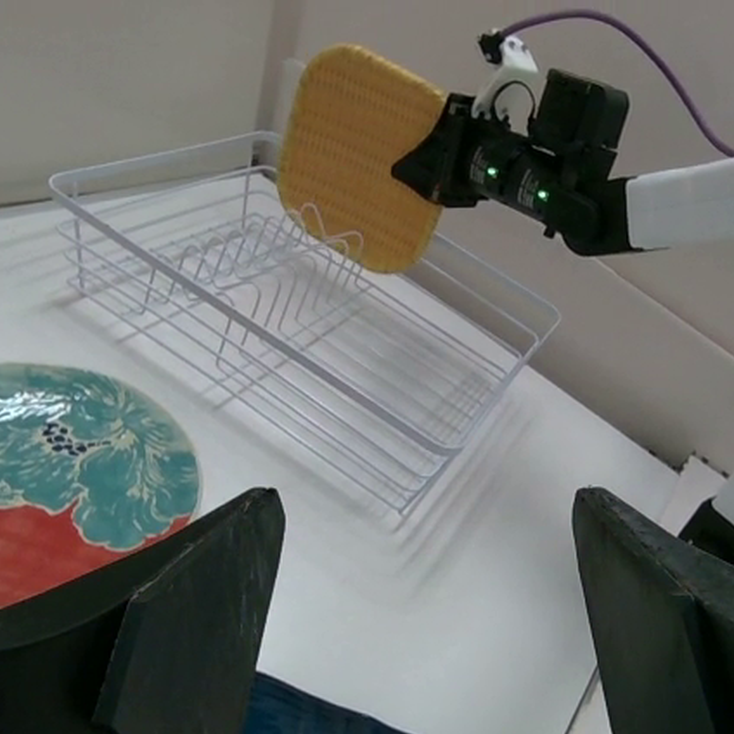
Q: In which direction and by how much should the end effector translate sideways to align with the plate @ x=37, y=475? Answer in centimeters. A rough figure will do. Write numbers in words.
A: twenty-eight centimetres to the left
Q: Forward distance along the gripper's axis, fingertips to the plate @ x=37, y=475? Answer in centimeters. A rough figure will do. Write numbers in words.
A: nineteen centimetres
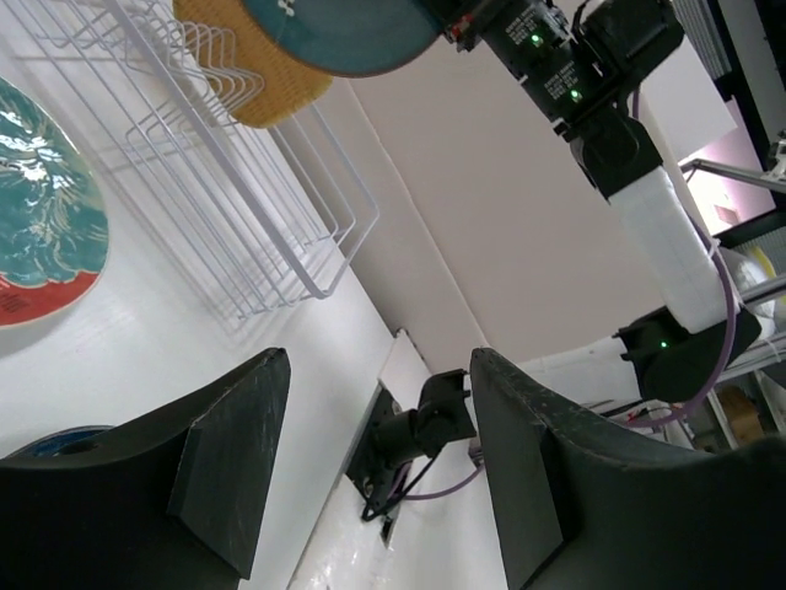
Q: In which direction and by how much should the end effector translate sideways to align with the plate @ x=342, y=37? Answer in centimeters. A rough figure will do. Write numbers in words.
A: four centimetres to the left
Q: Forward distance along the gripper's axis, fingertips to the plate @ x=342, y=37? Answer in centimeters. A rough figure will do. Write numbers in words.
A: thirty-six centimetres
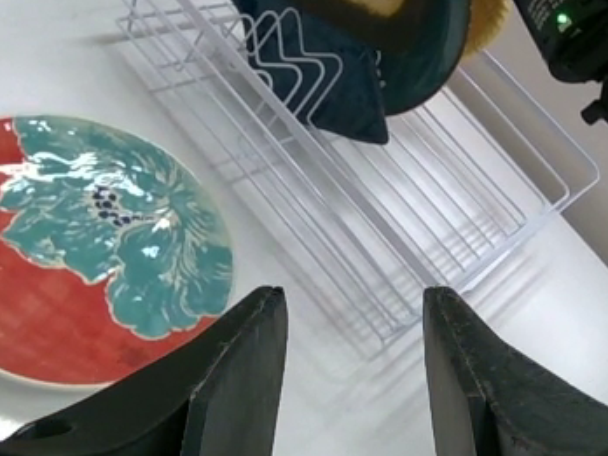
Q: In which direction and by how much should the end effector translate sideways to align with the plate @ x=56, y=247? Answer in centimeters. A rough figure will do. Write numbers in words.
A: twenty-one centimetres to the left
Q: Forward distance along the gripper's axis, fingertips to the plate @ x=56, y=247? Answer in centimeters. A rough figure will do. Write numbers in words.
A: nineteen centimetres
